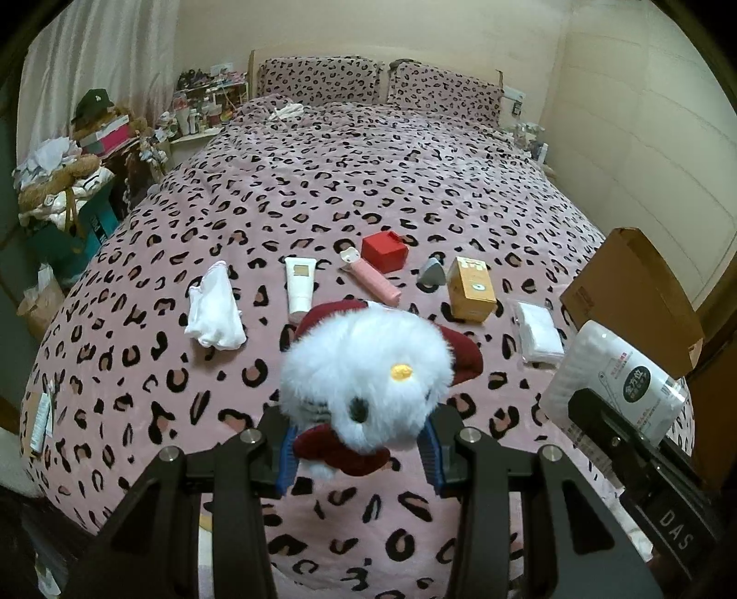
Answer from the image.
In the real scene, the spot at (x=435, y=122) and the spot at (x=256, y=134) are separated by 0.886 m, point to point.
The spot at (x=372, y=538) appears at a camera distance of 0.208 m.
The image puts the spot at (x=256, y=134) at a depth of 0.897 m.
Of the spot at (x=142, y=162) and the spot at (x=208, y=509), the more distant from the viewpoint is the spot at (x=142, y=162).
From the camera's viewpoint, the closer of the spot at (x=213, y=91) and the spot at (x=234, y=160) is the spot at (x=234, y=160).
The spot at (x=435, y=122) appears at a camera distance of 1.196 m.
